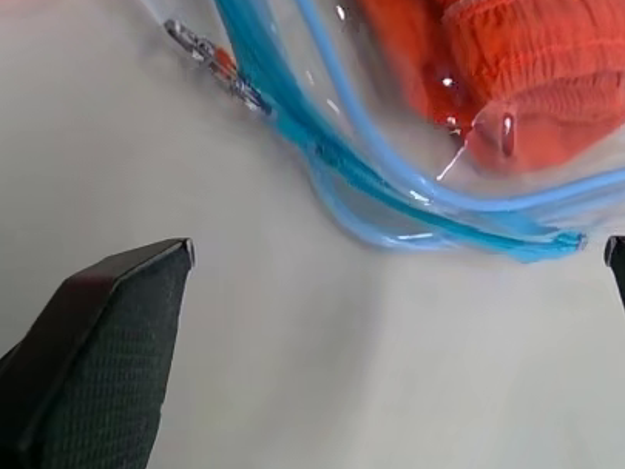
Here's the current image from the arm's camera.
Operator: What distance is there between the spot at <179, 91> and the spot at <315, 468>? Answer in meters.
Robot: 0.103
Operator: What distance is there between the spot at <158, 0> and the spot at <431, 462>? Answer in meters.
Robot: 0.145
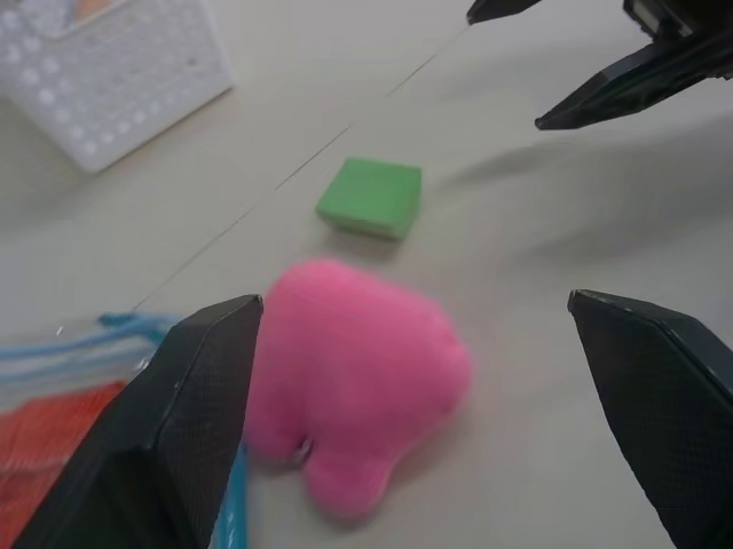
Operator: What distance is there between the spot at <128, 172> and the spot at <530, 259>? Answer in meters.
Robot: 0.354
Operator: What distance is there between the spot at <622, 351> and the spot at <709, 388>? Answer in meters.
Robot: 0.020
